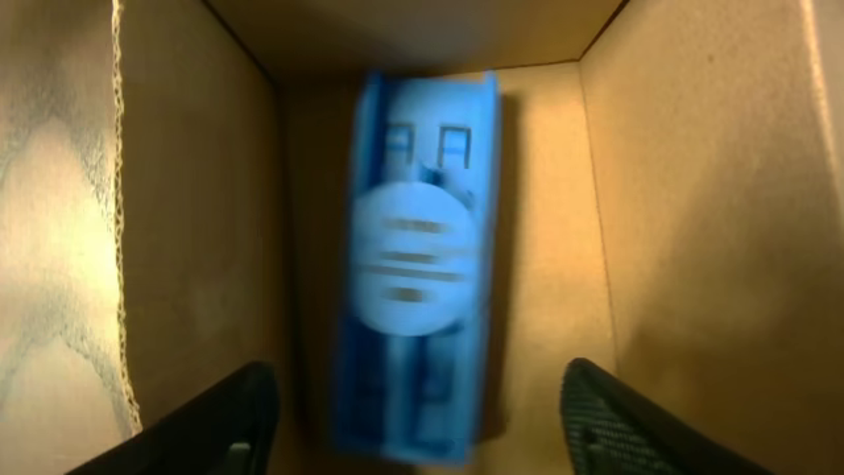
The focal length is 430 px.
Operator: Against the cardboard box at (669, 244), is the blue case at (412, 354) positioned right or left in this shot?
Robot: left
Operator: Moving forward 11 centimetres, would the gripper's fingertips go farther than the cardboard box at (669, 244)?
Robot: yes
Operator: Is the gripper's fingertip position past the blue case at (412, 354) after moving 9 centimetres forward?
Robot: yes
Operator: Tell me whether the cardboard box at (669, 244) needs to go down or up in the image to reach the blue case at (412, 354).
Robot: down
